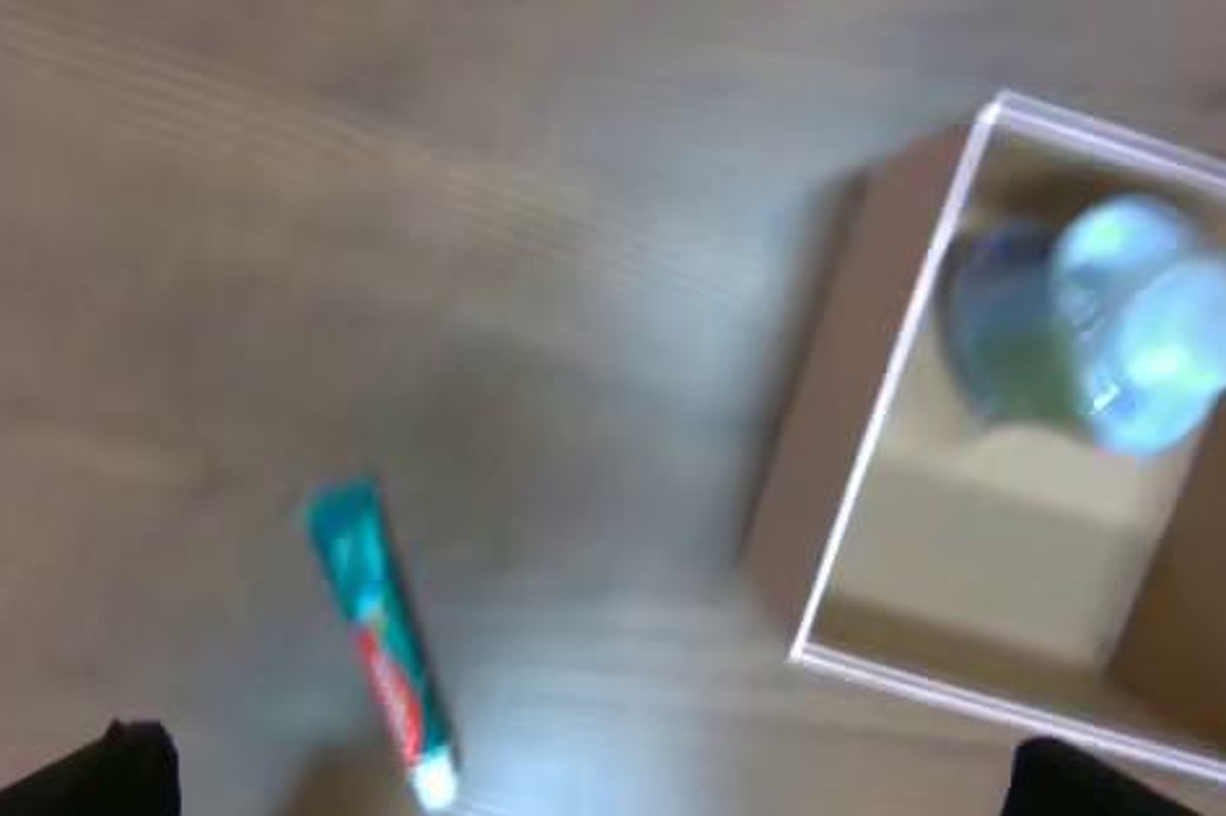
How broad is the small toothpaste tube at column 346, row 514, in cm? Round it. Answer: About 3 centimetres across.
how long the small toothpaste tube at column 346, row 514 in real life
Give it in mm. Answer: Maybe 154 millimetres.
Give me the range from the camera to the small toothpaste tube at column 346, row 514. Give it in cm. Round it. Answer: Estimated at 37 centimetres.
